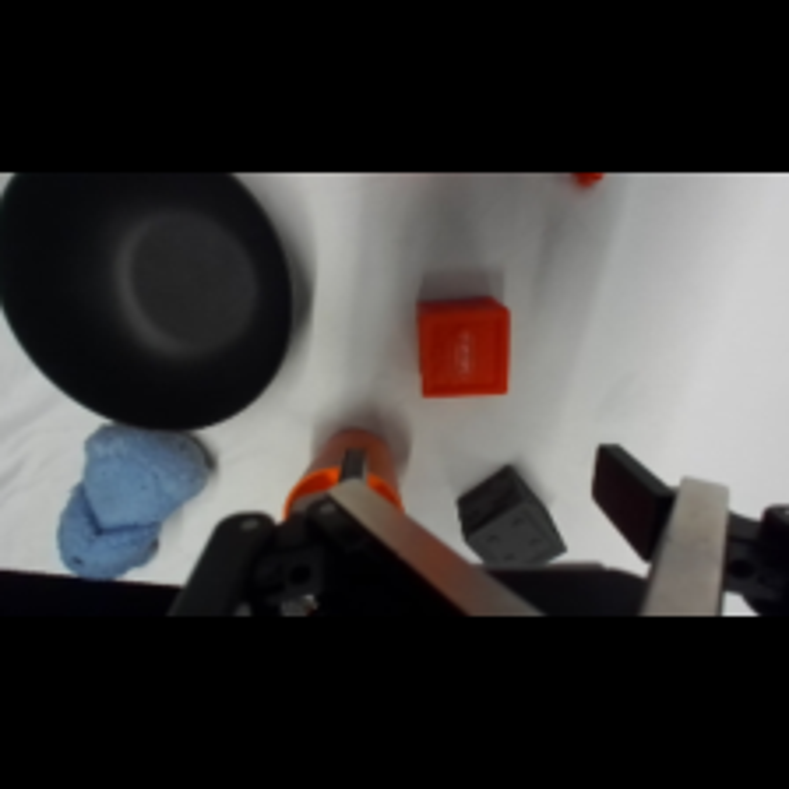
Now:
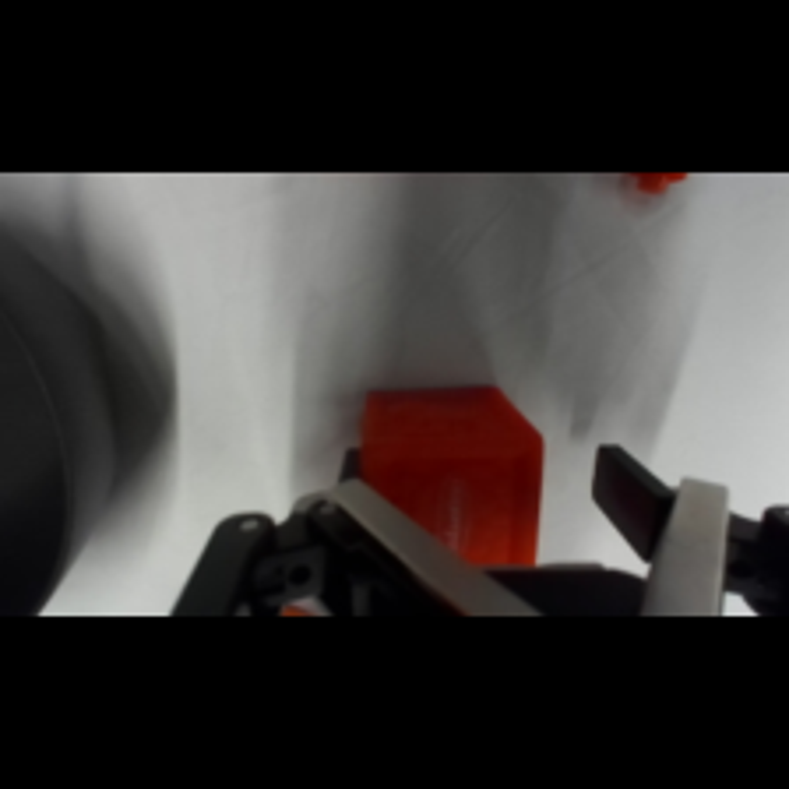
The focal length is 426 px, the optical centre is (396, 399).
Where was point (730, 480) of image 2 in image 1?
[630, 363]
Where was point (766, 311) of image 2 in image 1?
[650, 259]
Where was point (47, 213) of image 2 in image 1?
[257, 189]
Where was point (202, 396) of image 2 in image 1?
[327, 295]
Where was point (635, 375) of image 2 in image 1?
[573, 294]
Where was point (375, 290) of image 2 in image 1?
[427, 238]
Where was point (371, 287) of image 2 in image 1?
[425, 236]
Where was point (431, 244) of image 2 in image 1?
[459, 213]
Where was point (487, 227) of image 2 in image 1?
[491, 204]
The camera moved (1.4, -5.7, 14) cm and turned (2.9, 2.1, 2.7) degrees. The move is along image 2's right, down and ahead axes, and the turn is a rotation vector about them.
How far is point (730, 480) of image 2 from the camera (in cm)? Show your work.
In image 1: (630, 363)
Lens distortion: small
Without the rotation = (630, 363) rotated by (-2.9, -2.1, -2.7) degrees = (608, 375)
Shift in x = 608 - 730 = -122 px
Pixels from centre = 608 - 396 = 212 px
Depth = (focal length × move right - pixels from centre × move ahead) / shift = (426 × 1.4 - 212 × 14) / (-122) = (596.4 - 2968) / (-122) = -2371.6 / (-122) = 19.4 cm
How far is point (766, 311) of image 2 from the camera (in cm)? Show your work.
In image 1: (650, 259)
Lens distortion: small
Without the rotation = (650, 259) rotated by (-2.9, -2.1, -2.7) degrees = (619, 274)
Shift in x = 619 - 766 = -147 px
Pixels from centre = 619 - 396 = 223 px
Depth = (focal length × move right - pixels from centre × move ahead) / shift = (426 × 1.4 - 223 × 14) / (-147) = (596.4 - 3122) / (-147) = -2525.6 / (-147) = 17.2 cm
